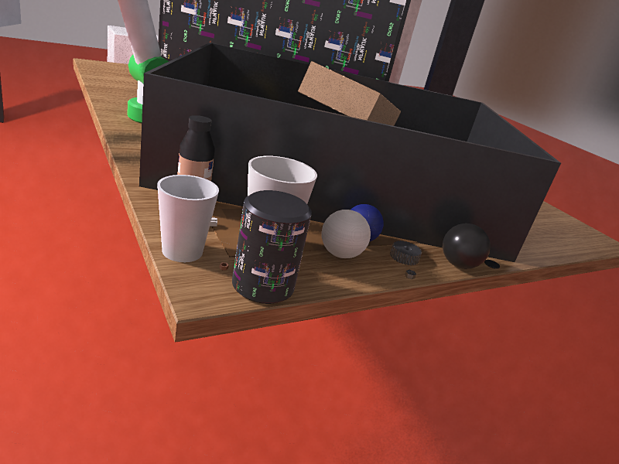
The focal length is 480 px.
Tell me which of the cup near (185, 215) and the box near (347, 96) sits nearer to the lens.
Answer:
the cup
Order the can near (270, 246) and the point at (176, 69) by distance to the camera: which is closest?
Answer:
the can near (270, 246)
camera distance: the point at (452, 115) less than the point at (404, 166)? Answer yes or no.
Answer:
no
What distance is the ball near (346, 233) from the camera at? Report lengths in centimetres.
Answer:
approximately 62.2 cm
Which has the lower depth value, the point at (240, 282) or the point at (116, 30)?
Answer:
the point at (240, 282)
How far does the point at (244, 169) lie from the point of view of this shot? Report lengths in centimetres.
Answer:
approximately 71.4 cm
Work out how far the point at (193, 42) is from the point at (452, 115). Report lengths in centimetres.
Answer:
approximately 64.1 cm
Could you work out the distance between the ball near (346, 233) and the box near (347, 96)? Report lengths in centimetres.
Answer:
approximately 26.0 cm
